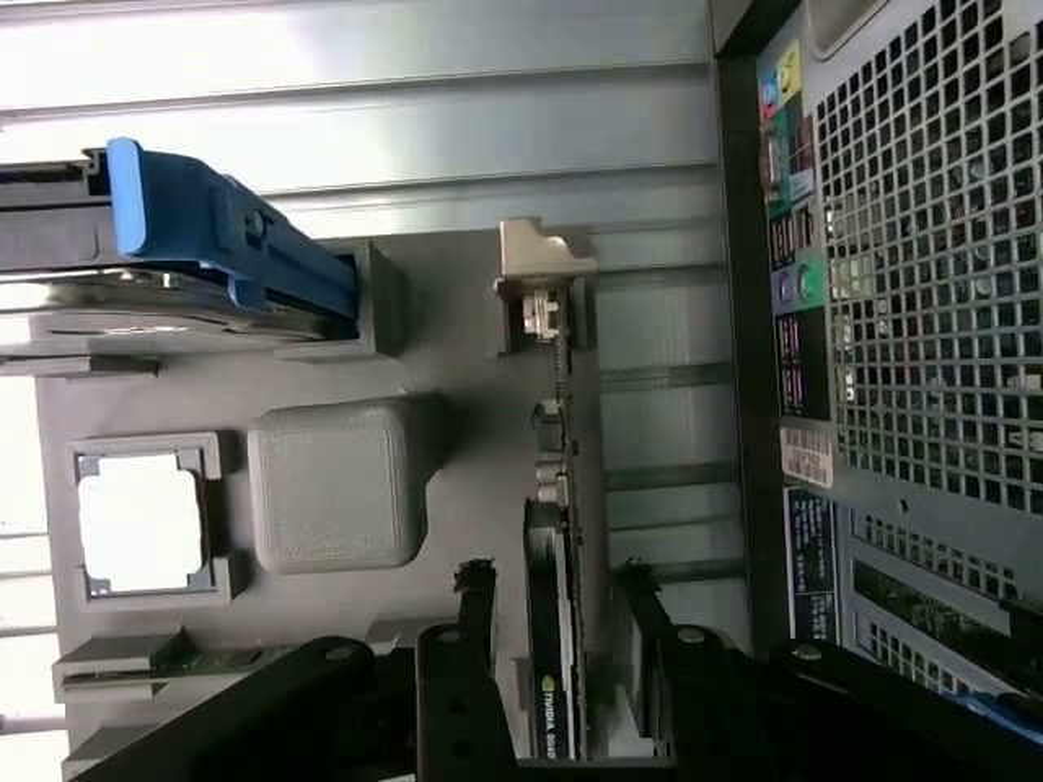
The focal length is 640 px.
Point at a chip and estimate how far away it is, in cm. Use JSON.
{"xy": [144, 523], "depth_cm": 23.4}
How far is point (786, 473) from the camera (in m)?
0.240
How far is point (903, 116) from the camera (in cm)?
15.9
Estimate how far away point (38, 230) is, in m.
0.098
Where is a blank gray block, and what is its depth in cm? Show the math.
Pixel: (333, 486)
Opposite edges: (334, 405), (347, 570)
Size in the image = √((347 - 334)² + (570 - 405)²) = 166 px
True size ≈ 2.9 cm
Depth = focal length · true size / size in the image = 640 · 2.9 / 166 = 11.2 cm
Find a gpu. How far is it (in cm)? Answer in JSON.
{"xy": [554, 685], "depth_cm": 18.0}
